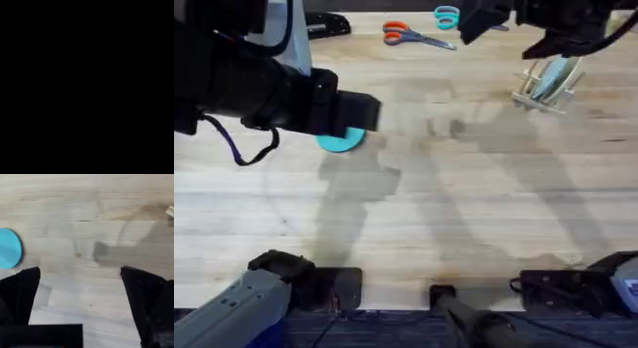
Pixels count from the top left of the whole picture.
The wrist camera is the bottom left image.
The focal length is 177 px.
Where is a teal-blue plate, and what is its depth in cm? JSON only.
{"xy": [5, 248], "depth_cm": 49.5}
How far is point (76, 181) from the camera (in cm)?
41.4
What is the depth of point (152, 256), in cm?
38.6
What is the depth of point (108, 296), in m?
0.429
